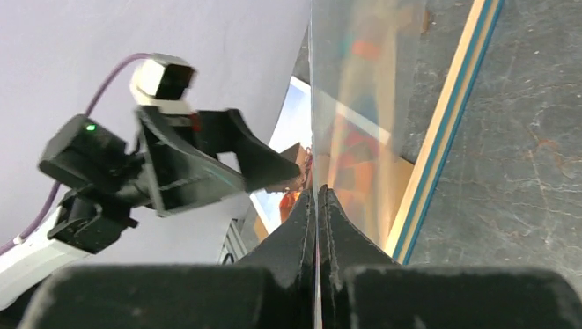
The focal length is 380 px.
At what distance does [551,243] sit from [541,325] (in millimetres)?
320

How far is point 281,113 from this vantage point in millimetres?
857

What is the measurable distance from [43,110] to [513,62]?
839mm

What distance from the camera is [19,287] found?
20.46 inches

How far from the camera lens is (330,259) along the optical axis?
0.081m

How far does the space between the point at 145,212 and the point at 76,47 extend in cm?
38.6

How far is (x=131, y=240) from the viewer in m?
0.943

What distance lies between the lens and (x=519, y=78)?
338mm

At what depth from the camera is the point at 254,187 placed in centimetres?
43.1

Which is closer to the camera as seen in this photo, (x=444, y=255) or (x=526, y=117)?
(x=526, y=117)

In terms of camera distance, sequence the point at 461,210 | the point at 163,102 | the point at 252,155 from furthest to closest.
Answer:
the point at 252,155 > the point at 163,102 > the point at 461,210

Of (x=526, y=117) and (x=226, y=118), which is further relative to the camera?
(x=226, y=118)

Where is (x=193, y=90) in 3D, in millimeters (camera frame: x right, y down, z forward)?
(-219, -169, 879)

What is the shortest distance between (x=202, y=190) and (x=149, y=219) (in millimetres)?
667

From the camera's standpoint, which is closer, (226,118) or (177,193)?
(177,193)

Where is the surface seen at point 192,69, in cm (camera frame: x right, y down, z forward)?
(-10.3, -10.0, 40.9)

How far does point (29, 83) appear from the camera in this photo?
30.47 inches

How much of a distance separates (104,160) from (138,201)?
0.062 metres

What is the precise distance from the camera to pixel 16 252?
48.4cm

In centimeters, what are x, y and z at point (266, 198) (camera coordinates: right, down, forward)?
(-5.1, 7.2, 82.9)

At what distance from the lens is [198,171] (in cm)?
33.9

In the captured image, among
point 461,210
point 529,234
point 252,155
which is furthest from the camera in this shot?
point 252,155

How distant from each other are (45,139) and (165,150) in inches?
23.77
